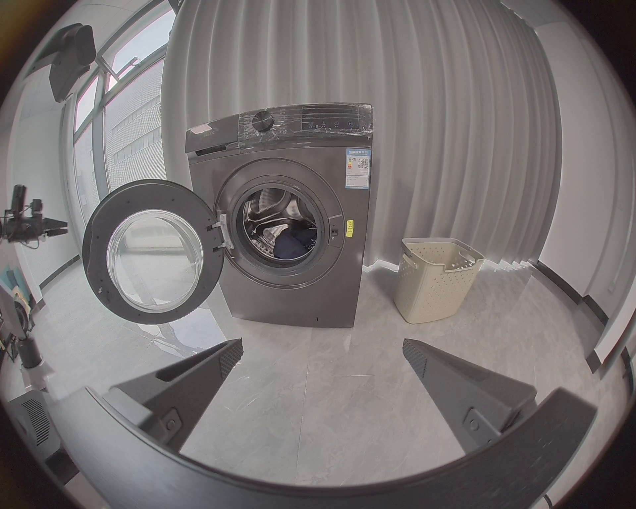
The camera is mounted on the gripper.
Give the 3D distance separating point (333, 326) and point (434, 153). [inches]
44.2
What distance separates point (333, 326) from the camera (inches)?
28.5
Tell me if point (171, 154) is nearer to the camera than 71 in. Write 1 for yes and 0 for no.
1
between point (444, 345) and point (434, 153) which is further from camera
point (434, 153)
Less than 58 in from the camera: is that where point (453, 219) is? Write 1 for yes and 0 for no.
1
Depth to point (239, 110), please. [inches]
29.1
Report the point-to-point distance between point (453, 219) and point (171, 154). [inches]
79.1
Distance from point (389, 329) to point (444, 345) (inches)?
10.4
